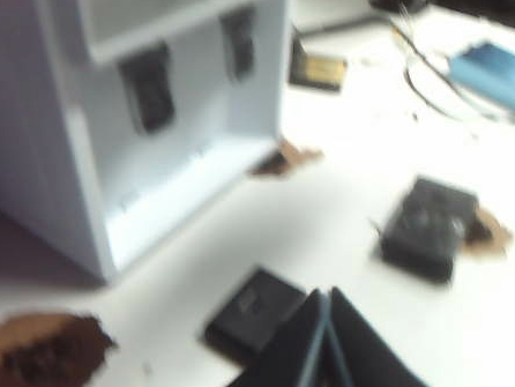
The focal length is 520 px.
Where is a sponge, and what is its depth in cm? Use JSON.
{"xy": [431, 227], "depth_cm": 49.0}
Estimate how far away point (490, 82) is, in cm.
72.3
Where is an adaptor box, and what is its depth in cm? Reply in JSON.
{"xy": [254, 315], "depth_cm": 39.9}
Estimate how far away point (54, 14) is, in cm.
27.4
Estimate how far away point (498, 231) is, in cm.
53.5
